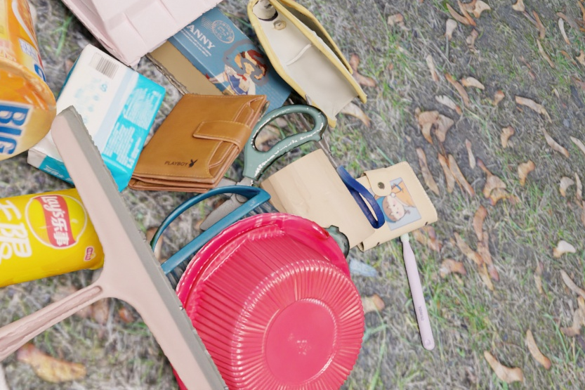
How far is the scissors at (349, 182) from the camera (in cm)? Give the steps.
Edges: (318, 133), (382, 225)
True size across the view ~ 12.4 cm
Size in the image = sqrt((382 - 318)**2 + (225 - 133)**2) = 112 px
Focal length ~ 640 px
Distance from the camera = focal length * true size / size in the image = 640 * 12.4 / 112 = 70.9 cm
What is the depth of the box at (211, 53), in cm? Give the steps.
Edges: (188, 25), (269, 111)
True size across the view ~ 13.1 cm
Size in the image = sqrt((269 - 188)**2 + (111 - 25)**2) = 118 px
Distance from the camera = focal length * true size / size in the image = 640 * 13.1 / 118 = 71.1 cm
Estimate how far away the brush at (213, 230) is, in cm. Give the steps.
Edges: (163, 271), (257, 187)
True size across the view ~ 11.6 cm
Size in the image = sqrt((257 - 163)**2 + (271 - 187)**2) = 126 px
Distance from the camera = focal length * true size / size in the image = 640 * 11.6 / 126 = 58.9 cm
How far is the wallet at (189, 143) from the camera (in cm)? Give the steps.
Edges: (130, 187), (265, 97)
True size across the view ~ 15.8 cm
Size in the image = sqrt((265 - 130)**2 + (187 - 97)**2) = 162 px
Distance from the camera = focal length * true size / size in the image = 640 * 15.8 / 162 = 62.4 cm
